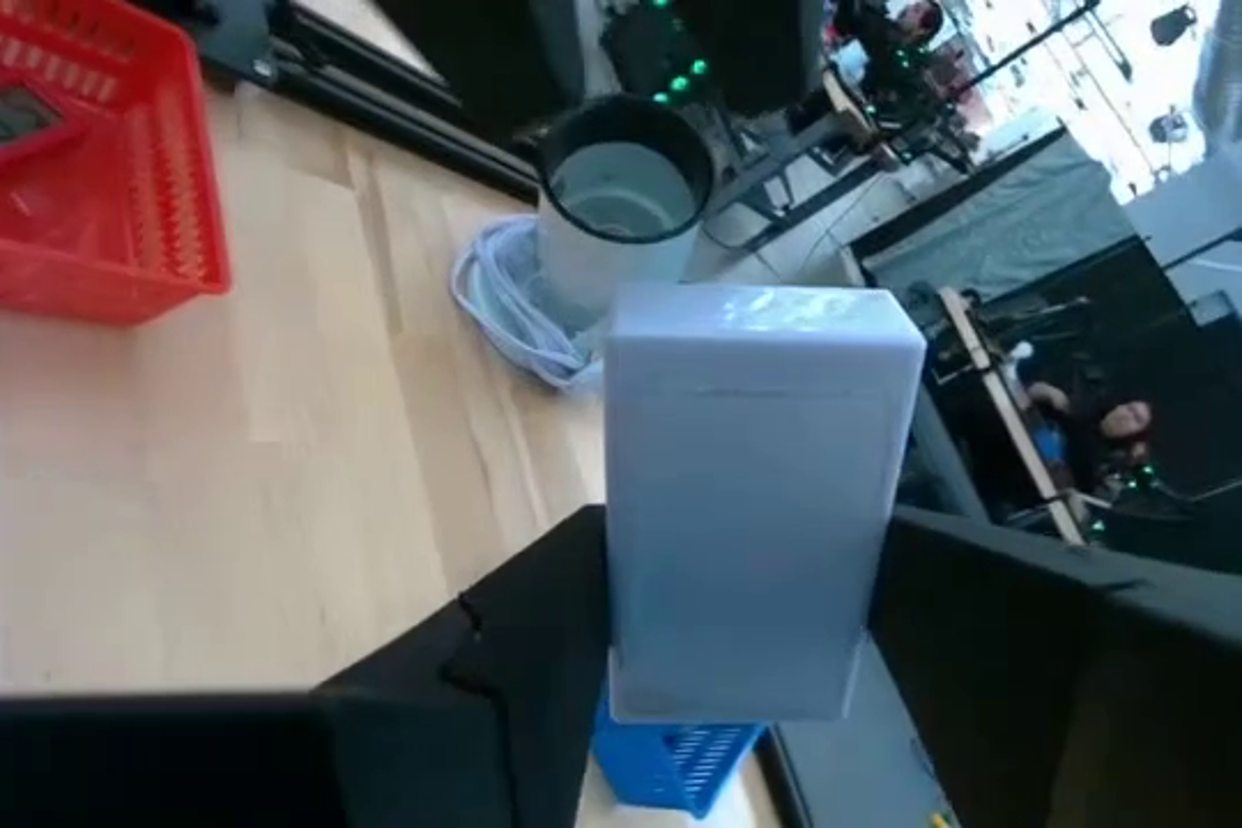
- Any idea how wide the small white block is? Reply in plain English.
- About 3.5 cm.
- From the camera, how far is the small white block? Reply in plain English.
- The small white block sits about 9.0 cm away.
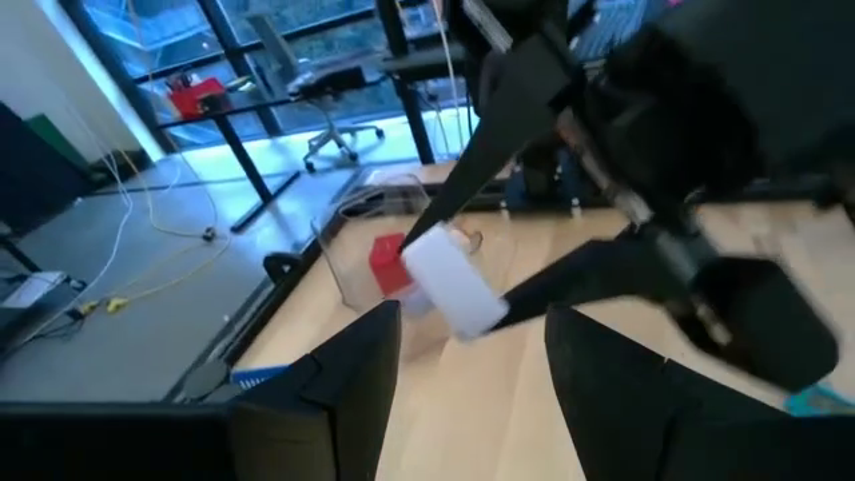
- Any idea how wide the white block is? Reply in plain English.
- About 1.9 cm.
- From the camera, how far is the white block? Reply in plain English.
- The white block sits about 14.4 cm away.
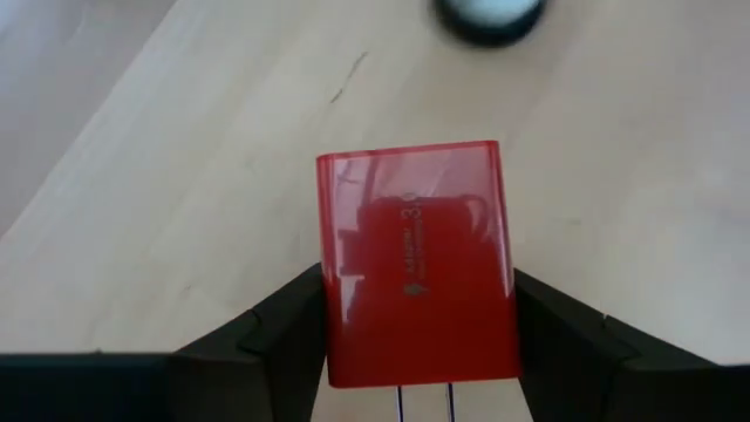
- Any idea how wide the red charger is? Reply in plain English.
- About 4.4 cm.
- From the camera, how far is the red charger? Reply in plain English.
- The red charger sits about 8.8 cm away.
